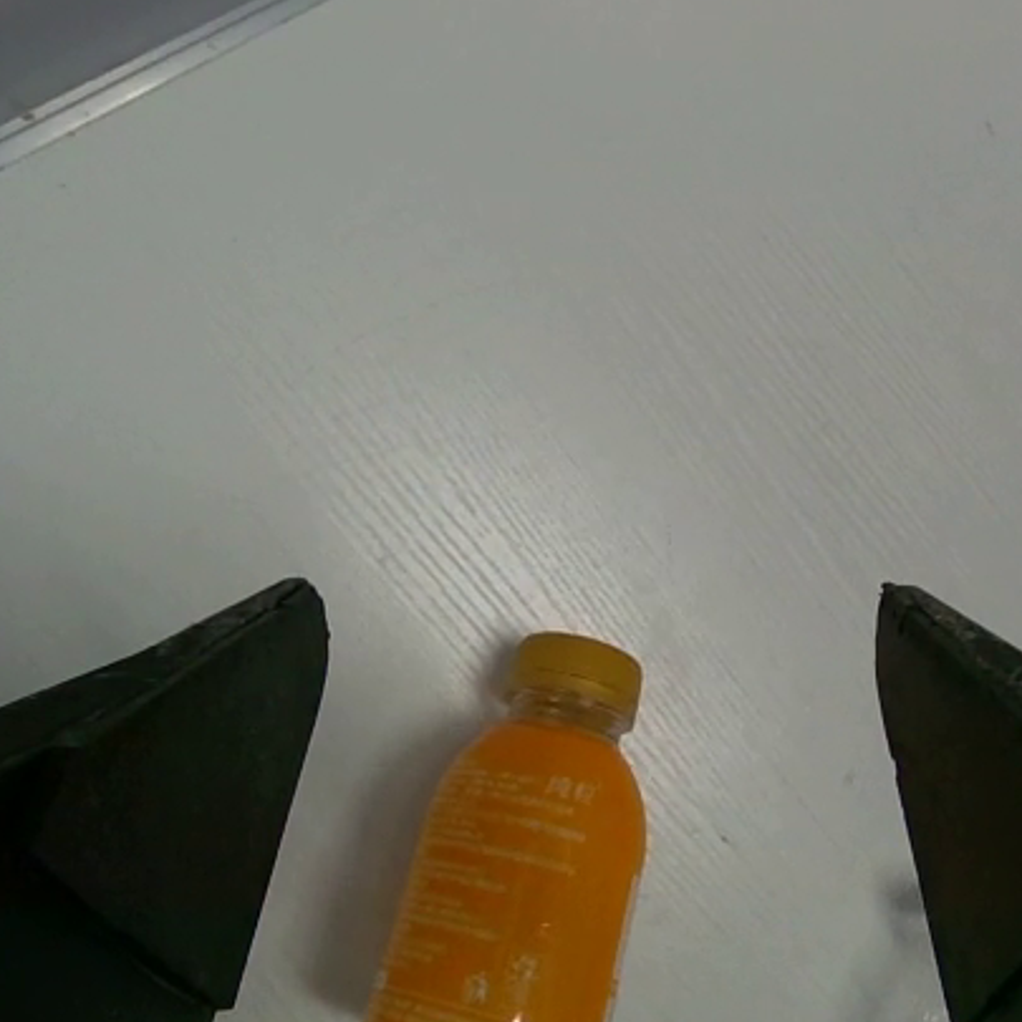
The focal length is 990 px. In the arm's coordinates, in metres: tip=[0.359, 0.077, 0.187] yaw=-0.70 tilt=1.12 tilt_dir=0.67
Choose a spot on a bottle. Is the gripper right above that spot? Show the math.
Bottle: pixel (495, 982)
Spot straight below the gripper: (414, 647)
Offset right in the image ~ 0.011 m
Offset up in the image ~ -0.082 m
Image right, in the arm's axes = (cos(yaw), sin(yaw)) = (cos(-0.70), sin(-0.70)) = (0.765, -0.644)
Image up, in the arm's axes = (-sin(yaw), cos(yaw)) = (0.644, 0.765)
Move = offset right * image right + offset up * image up = 0.011 * (0.765, -0.644) + (-0.082) * (0.644, 0.765) = (-0.044, -0.070) m
New position = tip + move = (0.359, 0.077) + (-0.044, -0.070) = (0.315, 0.007) m
Length of the move = sqrt((-0.044)**2 + (-0.070)**2) = 0.083 m
Lined up (within 0.02 m)? 0.083 >= 0.02, so no
